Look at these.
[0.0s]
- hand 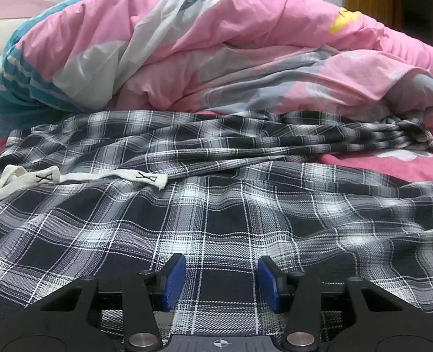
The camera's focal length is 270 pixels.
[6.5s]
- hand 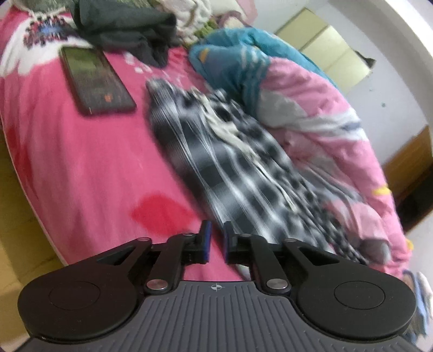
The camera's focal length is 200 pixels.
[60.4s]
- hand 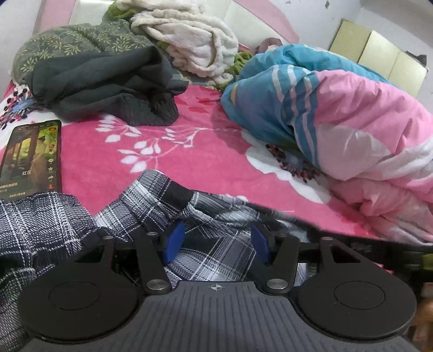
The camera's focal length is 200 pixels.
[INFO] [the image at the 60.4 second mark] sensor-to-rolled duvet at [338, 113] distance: 10 in
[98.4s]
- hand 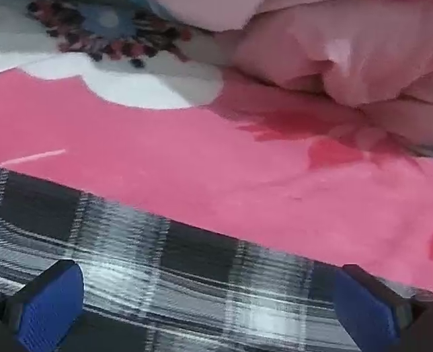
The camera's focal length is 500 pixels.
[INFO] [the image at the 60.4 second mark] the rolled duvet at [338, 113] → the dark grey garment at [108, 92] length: 13 in
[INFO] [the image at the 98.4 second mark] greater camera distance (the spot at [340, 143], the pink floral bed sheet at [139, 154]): the spot at [340, 143]
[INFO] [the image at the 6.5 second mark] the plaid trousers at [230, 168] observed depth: 11 in
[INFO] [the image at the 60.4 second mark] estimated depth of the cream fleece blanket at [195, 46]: 18 in
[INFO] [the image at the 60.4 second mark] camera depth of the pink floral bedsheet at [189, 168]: 9 in
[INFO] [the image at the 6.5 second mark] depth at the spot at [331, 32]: 59 in
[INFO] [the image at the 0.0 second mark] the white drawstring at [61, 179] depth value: 9 in
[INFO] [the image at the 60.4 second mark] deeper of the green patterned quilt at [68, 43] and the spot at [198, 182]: the green patterned quilt at [68, 43]
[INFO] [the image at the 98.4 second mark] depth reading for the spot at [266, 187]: 11 in
